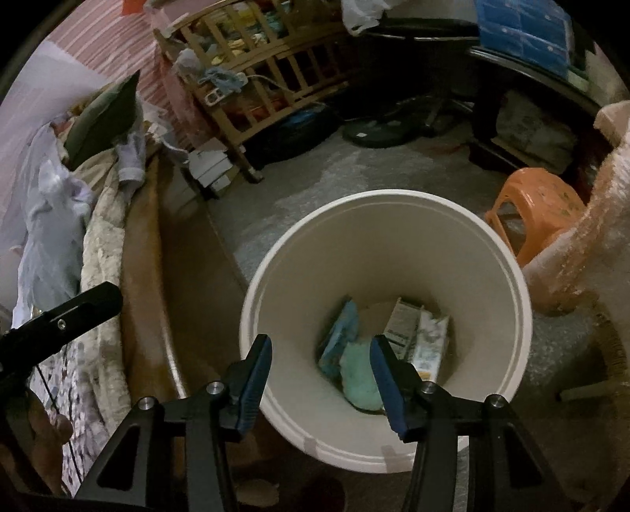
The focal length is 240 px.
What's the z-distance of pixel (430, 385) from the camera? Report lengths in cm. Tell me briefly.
Pixel (430, 385) sits 7.3 centimetres from the camera.
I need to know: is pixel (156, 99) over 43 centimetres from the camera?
Yes.
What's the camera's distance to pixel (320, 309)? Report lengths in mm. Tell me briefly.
Looking through the camera, pixel (320, 309) is about 342 millimetres away.
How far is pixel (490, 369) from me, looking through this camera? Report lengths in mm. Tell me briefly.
The distance between the lens and pixel (490, 369) is 183 millimetres.
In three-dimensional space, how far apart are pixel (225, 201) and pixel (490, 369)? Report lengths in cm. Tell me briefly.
distance from pixel (225, 201) to pixel (490, 369) is roughly 109.8 centimetres
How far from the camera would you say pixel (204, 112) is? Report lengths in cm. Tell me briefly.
Pixel (204, 112) sits 100.9 centimetres from the camera.
